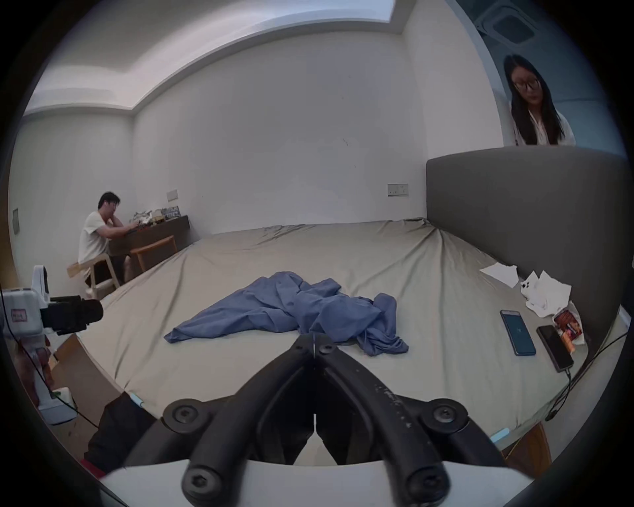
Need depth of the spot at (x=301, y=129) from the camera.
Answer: 126.3 centimetres
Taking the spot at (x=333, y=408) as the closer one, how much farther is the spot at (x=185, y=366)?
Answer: 23.3 centimetres
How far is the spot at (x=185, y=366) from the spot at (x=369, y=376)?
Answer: 44.7 centimetres
